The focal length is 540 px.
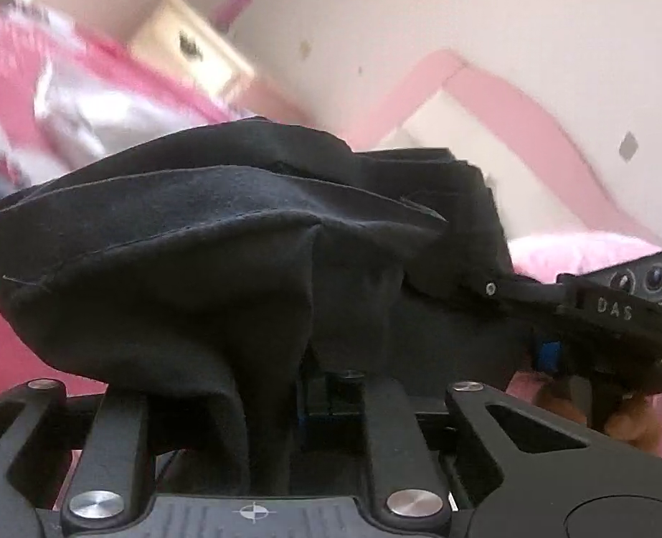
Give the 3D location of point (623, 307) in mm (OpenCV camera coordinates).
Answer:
(138, 20, 225)

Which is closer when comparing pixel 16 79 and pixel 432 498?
pixel 432 498

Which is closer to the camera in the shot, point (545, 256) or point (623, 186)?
point (545, 256)

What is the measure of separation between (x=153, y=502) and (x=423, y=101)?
1.664 metres

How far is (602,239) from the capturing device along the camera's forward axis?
0.591m

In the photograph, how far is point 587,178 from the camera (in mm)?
1418

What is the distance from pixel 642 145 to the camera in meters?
1.374

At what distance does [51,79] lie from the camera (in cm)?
54.6

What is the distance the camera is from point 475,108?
154.3 cm

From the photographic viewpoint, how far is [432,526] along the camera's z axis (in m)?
0.066

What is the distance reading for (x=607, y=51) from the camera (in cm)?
141.2

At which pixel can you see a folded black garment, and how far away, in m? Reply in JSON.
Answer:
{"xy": [224, 253], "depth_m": 0.090}

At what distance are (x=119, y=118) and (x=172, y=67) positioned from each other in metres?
1.127

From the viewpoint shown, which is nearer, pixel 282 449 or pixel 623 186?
pixel 282 449

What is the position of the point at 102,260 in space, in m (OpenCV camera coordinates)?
(-0.039, -0.001, 0.087)

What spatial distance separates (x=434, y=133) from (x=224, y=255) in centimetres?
156.6

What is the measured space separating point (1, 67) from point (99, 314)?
549 mm

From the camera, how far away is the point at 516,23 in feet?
5.023
